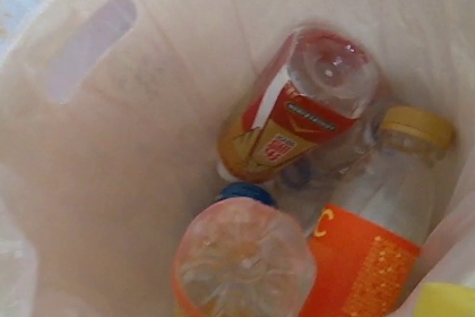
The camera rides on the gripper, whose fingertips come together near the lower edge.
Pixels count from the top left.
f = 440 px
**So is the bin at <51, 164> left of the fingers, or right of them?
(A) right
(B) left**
(B)

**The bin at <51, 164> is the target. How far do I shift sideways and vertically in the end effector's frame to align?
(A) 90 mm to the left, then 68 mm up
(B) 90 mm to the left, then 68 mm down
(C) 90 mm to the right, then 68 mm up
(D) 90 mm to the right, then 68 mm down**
(B)

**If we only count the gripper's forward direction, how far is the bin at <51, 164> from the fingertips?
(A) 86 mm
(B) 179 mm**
(B)

